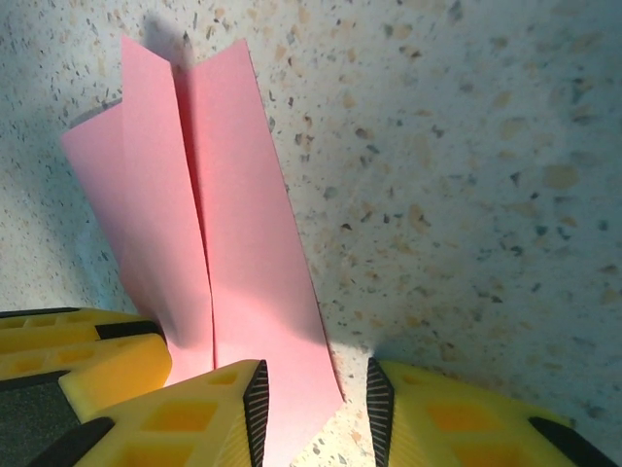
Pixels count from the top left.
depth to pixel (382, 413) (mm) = 76
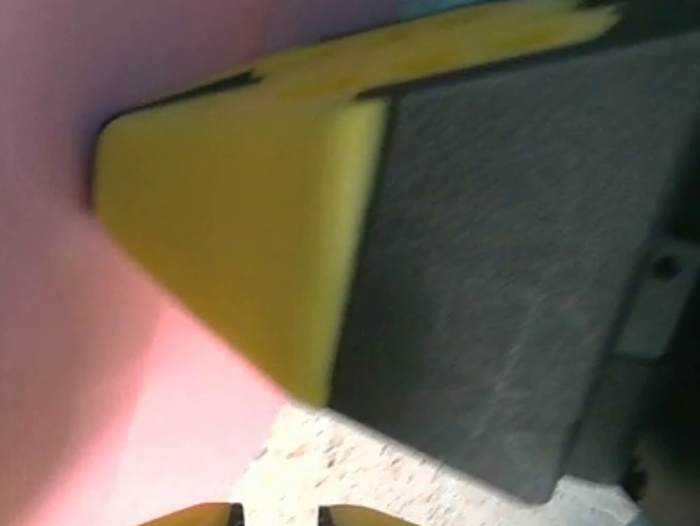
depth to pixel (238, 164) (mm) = 74
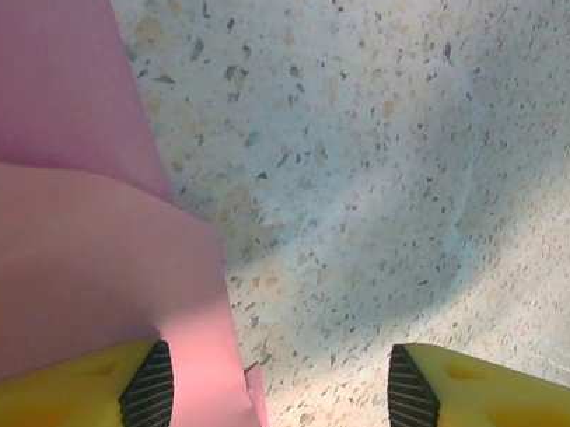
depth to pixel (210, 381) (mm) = 107
